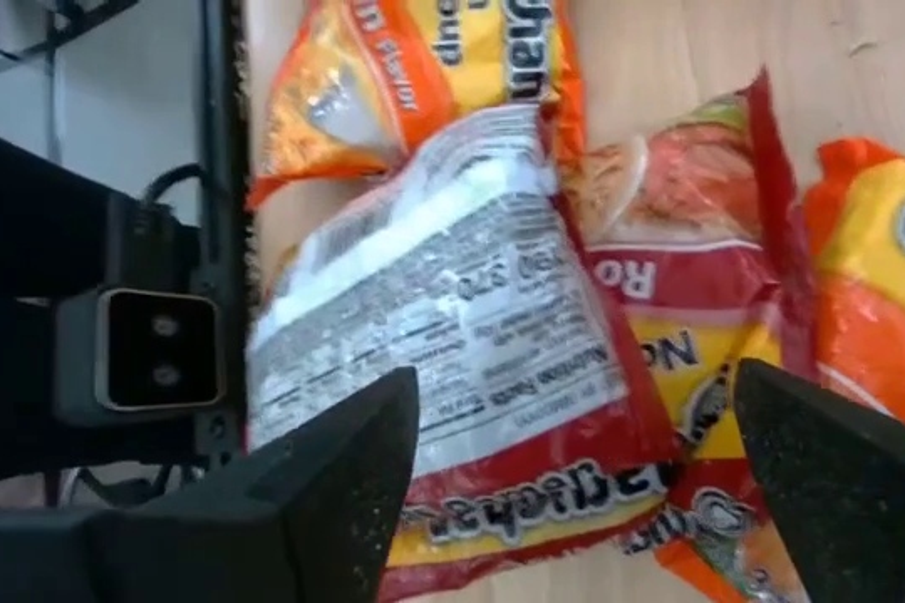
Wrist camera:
which way to nudge the arm for the red-brown packet @ (476, 350), left or right
a) left
b) right
Answer: a
In the approach direction, what's the distance between the fingertips and the red-brown packet @ (476, 350)?
Answer: 16mm
